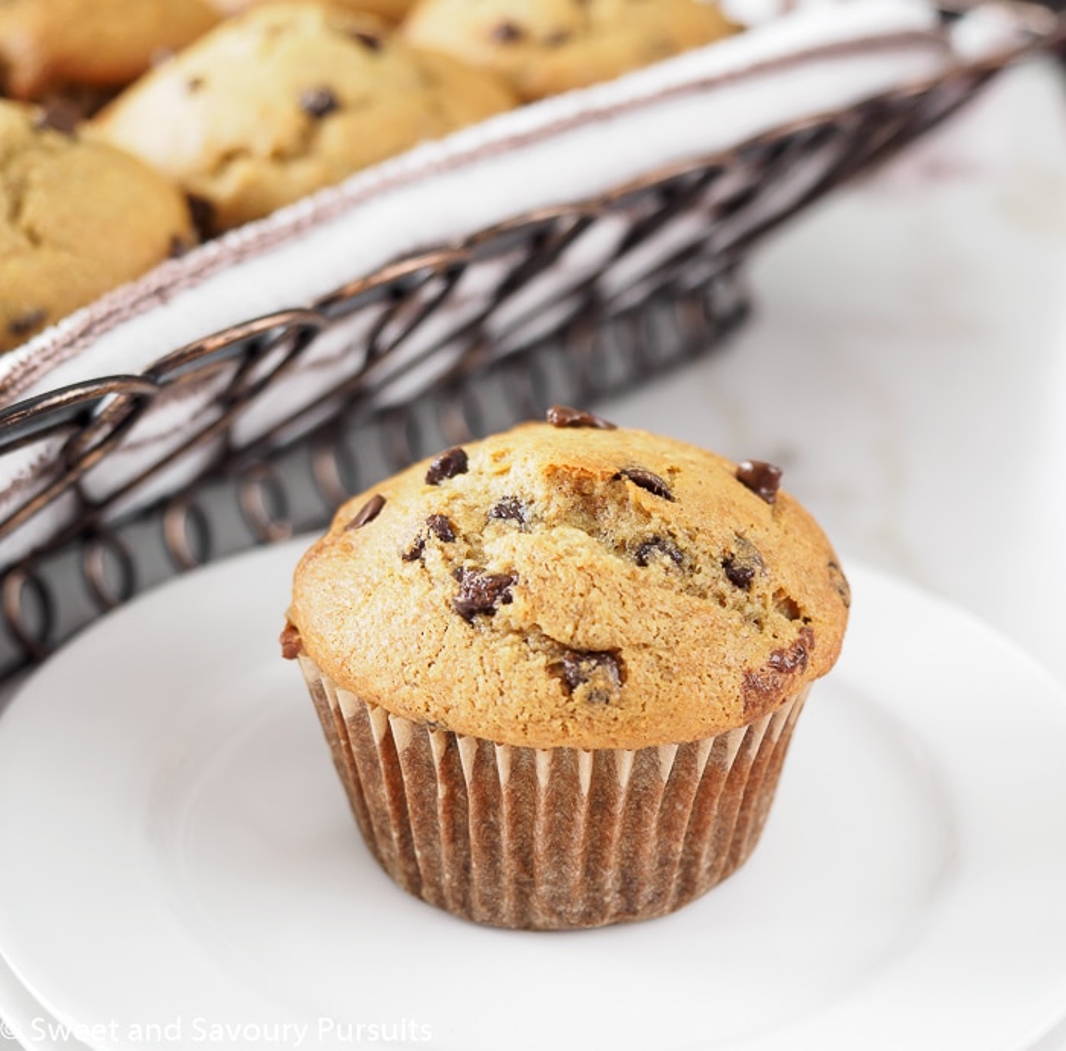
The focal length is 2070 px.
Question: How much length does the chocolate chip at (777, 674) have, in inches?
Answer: 0.6 inches

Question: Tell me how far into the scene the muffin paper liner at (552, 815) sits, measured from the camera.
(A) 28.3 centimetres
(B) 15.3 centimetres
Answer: A

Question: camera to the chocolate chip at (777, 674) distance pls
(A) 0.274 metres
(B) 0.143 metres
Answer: A

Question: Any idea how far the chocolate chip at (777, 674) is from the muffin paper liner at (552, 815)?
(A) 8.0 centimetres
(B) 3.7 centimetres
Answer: B

